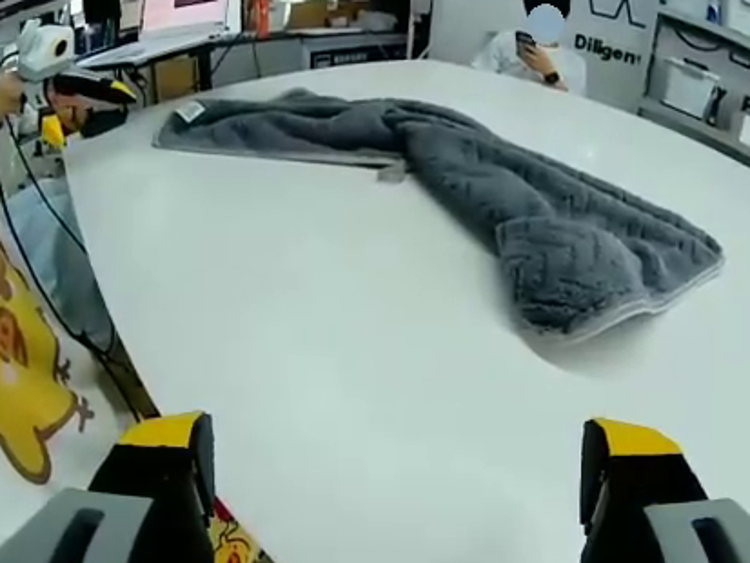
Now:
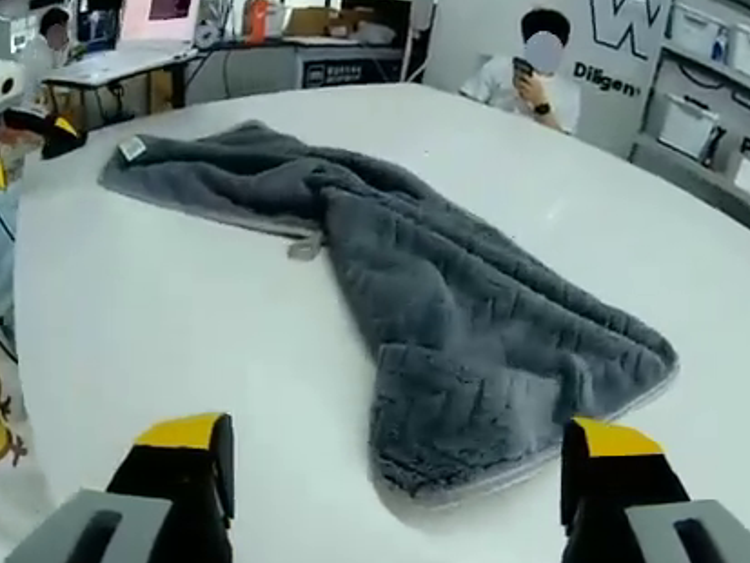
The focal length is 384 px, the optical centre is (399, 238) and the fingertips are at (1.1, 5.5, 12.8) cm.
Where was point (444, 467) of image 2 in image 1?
[589, 296]
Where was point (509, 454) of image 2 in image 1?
[631, 286]
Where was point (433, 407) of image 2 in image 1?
[564, 256]
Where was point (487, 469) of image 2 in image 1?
[621, 296]
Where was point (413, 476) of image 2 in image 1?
[564, 310]
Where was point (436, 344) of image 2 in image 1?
[546, 217]
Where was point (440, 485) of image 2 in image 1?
[589, 313]
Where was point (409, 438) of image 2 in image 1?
[552, 280]
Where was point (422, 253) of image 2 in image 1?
[503, 164]
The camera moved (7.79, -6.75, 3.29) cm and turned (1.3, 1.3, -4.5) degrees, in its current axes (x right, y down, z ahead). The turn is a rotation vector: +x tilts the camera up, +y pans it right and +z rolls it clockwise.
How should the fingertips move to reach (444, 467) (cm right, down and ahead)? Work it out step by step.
Same point in image 1: (589, 296)
Lens distortion: too large to triangulate
Estimated depth ≈ 16.5 cm
Right of the camera ≈ 2.2 cm
Down from the camera ≈ 11.3 cm
From the fingertips = (right, down, depth) - fingertips = (2.2, 11.3, 16.5) - (1.1, 5.5, 12.8) = (1.1, 5.8, 3.7) cm
If I closed now, would that point be between the fingertips? no
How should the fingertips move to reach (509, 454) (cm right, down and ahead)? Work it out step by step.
Same point in image 1: (631, 286)
Lens distortion: too large to triangulate
Estimated depth ≈ 17.1 cm
Right of the camera ≈ 5.7 cm
Down from the camera ≈ 11.2 cm
From the fingertips = (right, down, depth) - fingertips = (5.7, 11.2, 17.1) - (1.1, 5.5, 12.8) = (4.6, 5.7, 4.3) cm
If I closed now, would that point be between the fingertips? no
